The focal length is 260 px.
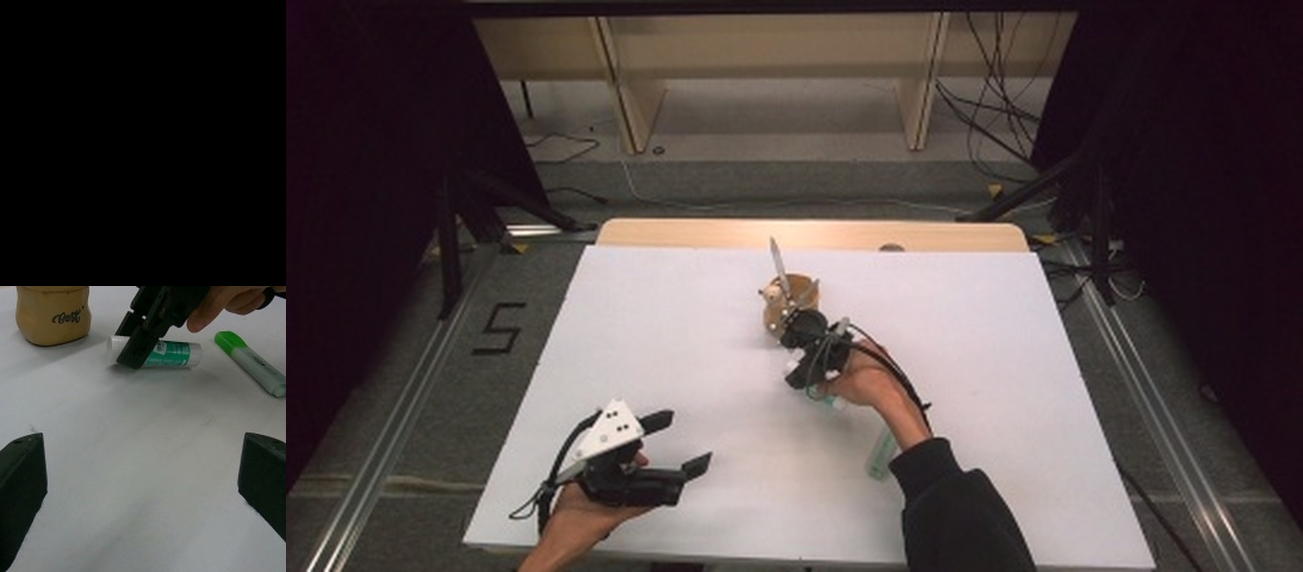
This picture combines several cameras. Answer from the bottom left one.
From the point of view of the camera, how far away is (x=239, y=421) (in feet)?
0.810

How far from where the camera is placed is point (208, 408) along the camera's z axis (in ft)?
0.831

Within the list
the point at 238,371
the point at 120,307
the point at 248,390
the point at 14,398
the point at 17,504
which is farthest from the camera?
the point at 120,307

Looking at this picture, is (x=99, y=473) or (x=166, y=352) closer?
(x=99, y=473)

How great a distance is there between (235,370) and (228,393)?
0.165 feet

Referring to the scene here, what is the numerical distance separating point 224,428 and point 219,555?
0.370ft

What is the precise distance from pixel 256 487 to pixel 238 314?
0.220 metres

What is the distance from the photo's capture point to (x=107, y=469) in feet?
0.616

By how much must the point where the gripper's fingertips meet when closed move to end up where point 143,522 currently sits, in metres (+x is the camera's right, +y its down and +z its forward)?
(0.000, 0.052, 0.051)

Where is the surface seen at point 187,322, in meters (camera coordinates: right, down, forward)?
(0.040, -0.096, 0.236)

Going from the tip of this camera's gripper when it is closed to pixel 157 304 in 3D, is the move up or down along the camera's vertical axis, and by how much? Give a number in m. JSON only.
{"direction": "up", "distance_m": 0.107}

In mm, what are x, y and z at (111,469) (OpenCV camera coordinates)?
(-23, 30, 188)

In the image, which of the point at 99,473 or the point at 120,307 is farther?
the point at 120,307

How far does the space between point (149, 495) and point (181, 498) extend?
2.2cm

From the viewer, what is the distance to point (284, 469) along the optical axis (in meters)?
0.081

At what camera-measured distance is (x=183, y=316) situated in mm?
197

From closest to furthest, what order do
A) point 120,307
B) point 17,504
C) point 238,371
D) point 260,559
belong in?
point 17,504, point 260,559, point 238,371, point 120,307

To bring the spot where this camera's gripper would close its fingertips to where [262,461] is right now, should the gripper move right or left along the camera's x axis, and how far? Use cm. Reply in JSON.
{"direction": "right", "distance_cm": 3.9}

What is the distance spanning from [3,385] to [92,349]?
0.108 metres

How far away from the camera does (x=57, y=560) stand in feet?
0.462

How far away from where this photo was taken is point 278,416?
0.857 ft

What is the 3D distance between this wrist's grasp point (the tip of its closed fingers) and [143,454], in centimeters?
8.9

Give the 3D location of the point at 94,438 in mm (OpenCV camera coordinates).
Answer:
(-39, 7, 206)

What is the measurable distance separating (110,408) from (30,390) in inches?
3.02

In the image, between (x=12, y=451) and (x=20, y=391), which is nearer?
(x=12, y=451)

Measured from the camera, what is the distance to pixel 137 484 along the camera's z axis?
183 mm

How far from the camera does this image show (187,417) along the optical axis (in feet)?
0.785
